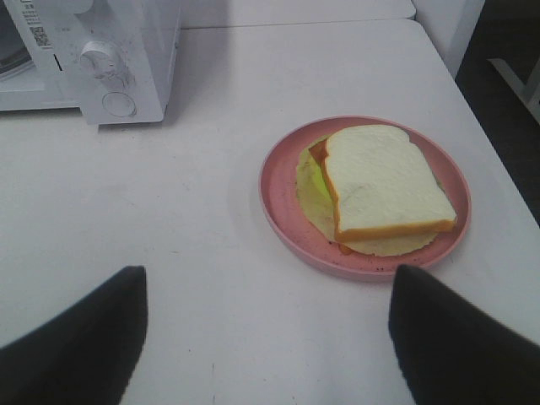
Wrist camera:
From the tips of the fingers, how far forward along the approach axis is the sandwich?
(1) 51.9cm (2) 26.9cm (3) 14.0cm (4) 7.2cm
2
What distance is the pink plate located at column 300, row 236 from the robot's fingertips?
(1) 7.3cm (2) 30.5cm (3) 15.0cm (4) 3.6cm
2
Report fingertip-to-round button located at column 119, row 105 range.
(1) 27.5cm (2) 43.1cm (3) 17.5cm (4) 67.7cm
2
